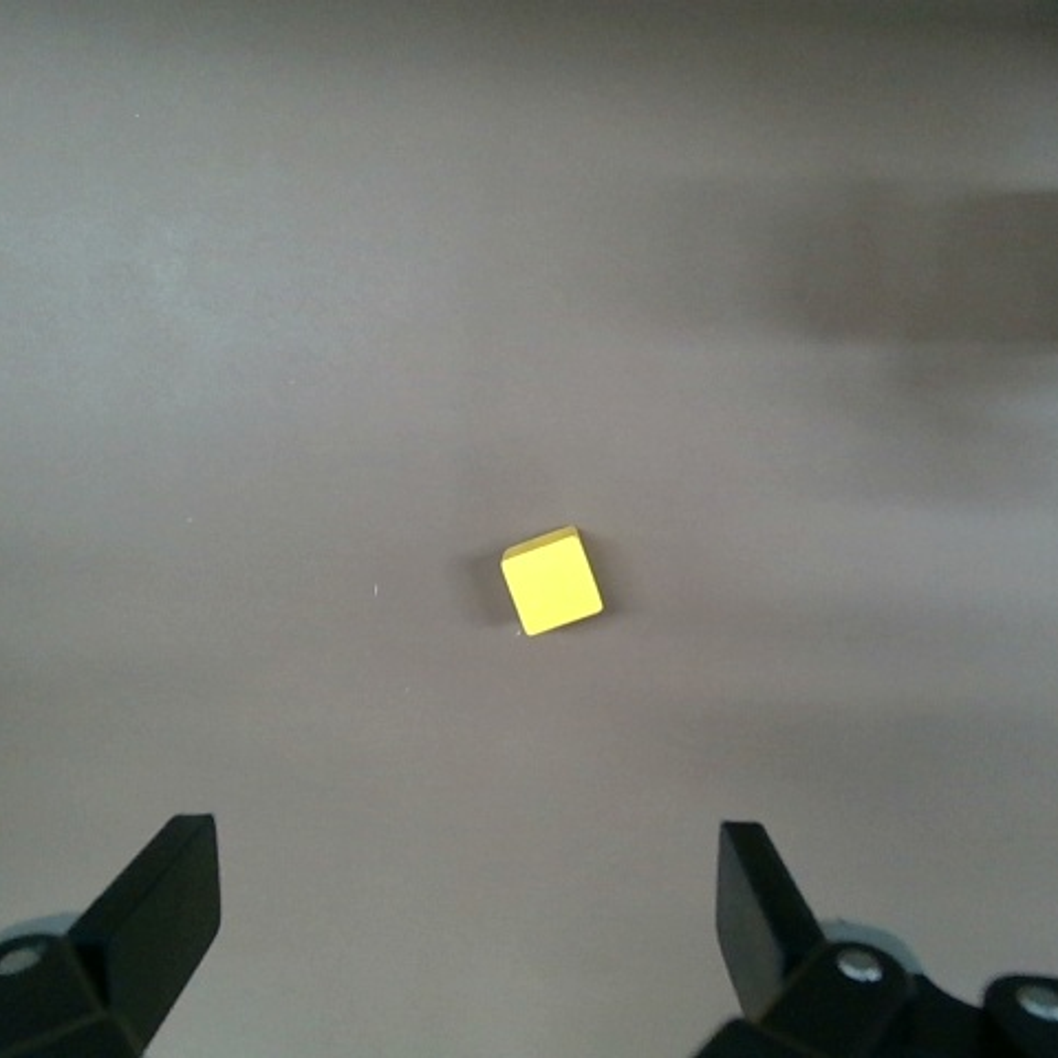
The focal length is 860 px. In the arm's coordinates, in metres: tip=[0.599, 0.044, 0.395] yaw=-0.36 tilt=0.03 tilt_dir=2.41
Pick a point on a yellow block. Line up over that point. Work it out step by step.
Yellow block: pixel (549, 574)
Going straight down, the gripper lands at: (526, 572)
Gap right in the image: about 0.014 m
Gap up in the image: about -0.002 m
Image right, in the arm's axes = (cos(yaw), sin(yaw)) = (cos(-0.36), sin(-0.36)) = (0.936, -0.352)
Image up, in the arm's axes = (-sin(yaw), cos(yaw)) = (0.352, 0.936)
Move = gap right * image right + gap up * image up = 0.014 * (0.936, -0.352) + (-0.002) * (0.352, 0.936) = (0.012, -0.007) m
Target = tip + move = (0.599, 0.044) + (0.012, -0.007) = (0.611, 0.037) m
Length of the move = sqrt(0.012^2 + (-0.007)^2) = 0.014 m
Lined up before moving (within 0.02 m)? 0.014 < 0.02, so yes
